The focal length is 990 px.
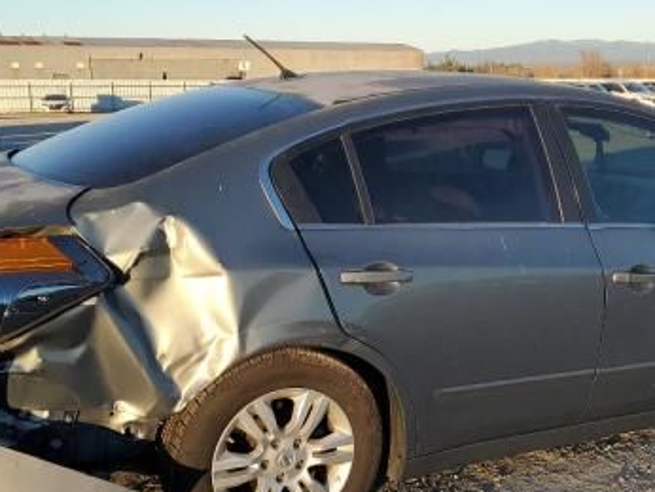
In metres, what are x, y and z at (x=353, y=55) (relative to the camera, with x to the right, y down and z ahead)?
(1.89, -13.69, 72.33)

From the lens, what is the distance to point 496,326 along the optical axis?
11.6ft

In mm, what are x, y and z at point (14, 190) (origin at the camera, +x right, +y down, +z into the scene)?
(-1059, -186, 3433)

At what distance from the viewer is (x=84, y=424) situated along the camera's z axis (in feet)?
10.1

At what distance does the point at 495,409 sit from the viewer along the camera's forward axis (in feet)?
11.9

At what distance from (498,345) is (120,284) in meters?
1.37

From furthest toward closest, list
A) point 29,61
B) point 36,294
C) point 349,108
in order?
point 29,61
point 349,108
point 36,294

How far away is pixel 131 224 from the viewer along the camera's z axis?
10.2 ft

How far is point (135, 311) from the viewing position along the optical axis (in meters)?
3.04

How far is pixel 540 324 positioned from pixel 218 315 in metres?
1.25

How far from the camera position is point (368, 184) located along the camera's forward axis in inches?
136

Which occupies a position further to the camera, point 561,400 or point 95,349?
point 561,400

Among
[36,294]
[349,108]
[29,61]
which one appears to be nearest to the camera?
[36,294]

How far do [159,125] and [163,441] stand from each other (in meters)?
1.30

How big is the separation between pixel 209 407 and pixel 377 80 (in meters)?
1.68

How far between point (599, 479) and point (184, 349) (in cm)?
188

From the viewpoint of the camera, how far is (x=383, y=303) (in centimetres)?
332

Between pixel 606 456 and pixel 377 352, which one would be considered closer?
pixel 377 352

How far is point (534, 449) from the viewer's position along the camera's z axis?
3812mm

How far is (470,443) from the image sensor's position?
3630 mm

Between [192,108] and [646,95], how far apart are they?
37.9 metres

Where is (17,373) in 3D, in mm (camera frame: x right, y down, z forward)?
(-934, 388, 3026)
